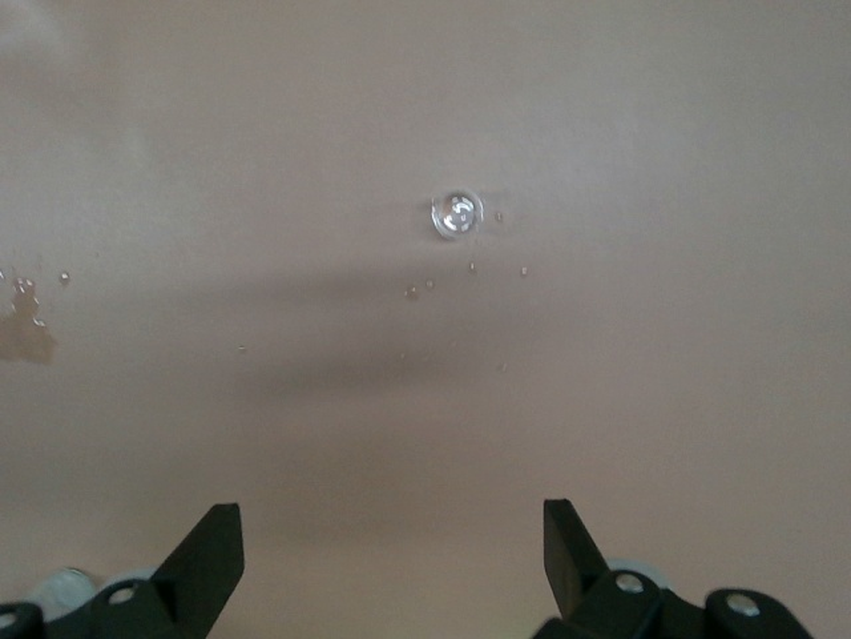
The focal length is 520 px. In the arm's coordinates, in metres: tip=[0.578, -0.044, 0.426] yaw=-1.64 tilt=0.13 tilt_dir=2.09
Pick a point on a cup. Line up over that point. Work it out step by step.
Cup: at (455, 214)
Spot straight below the gripper: (455, 302)
Gap right in the picture ≈ 0.000 m
Gap up in the picture ≈ 0.098 m
Picture right, in the arm's axes = (cos(yaw), sin(yaw)) = (cos(-1.64), sin(-1.64)) = (-0.069, -0.998)
Picture up, in the arm's axes = (-sin(yaw), cos(yaw)) = (0.998, -0.069)
Move = gap right × picture right + gap up × picture up = 0.000 × (-0.069, -0.998) + 0.098 × (0.998, -0.069) = (0.098, -0.007) m
Target = tip + move = (0.578, -0.044) + (0.098, -0.007) = (0.676, -0.051) m
Distance to move = √(0.098² + (-0.007)²) = 0.098 m
Lined up already (within 0.02 m)? 0.098 ≥ 0.02, so no
